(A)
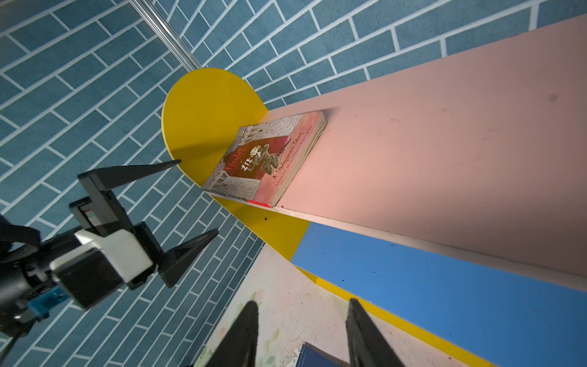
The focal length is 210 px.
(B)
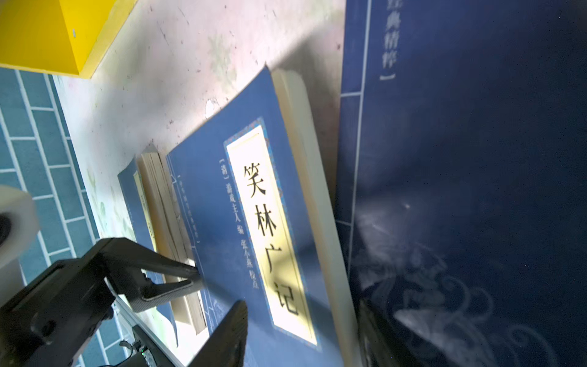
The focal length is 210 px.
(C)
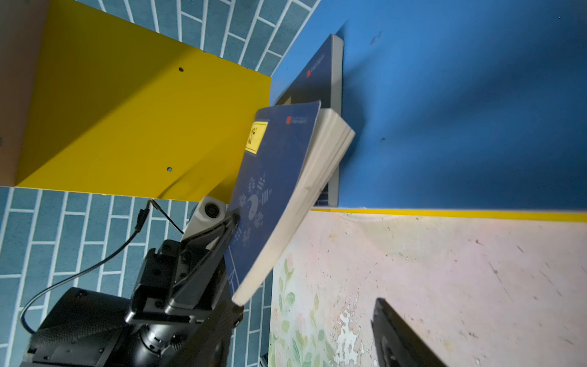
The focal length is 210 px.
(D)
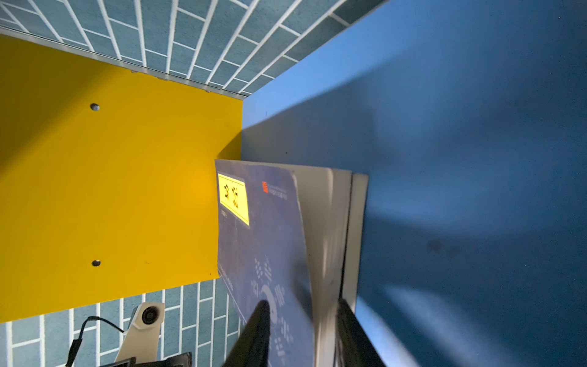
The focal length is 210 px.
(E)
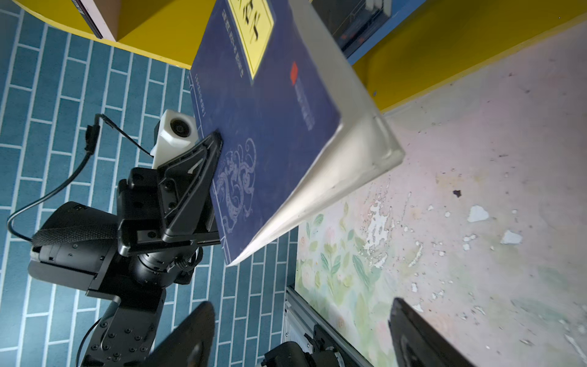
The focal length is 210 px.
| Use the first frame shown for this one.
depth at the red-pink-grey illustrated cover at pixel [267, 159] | 10.7 in. |
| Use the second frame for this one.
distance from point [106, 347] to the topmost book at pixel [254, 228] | 30.1 in. |
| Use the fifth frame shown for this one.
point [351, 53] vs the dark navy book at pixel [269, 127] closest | The dark navy book at pixel [269, 127]. |
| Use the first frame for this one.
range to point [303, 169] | 9.1 in. |
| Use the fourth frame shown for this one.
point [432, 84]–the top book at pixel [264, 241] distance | 4.0 in. |
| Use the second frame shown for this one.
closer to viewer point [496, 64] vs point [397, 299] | Point [496, 64]. |
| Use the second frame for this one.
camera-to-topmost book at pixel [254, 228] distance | 4.0 in. |
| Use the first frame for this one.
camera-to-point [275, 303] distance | 24.6 in. |
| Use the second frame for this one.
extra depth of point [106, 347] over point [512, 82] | 19.7 in. |
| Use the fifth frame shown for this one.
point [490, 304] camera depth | 8.5 in. |
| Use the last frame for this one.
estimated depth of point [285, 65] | 3.6 in. |
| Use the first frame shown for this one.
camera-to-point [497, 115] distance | 5.7 in. |
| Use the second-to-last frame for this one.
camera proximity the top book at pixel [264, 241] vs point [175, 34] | The top book at pixel [264, 241]. |
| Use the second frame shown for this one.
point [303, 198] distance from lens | 2.9 in. |
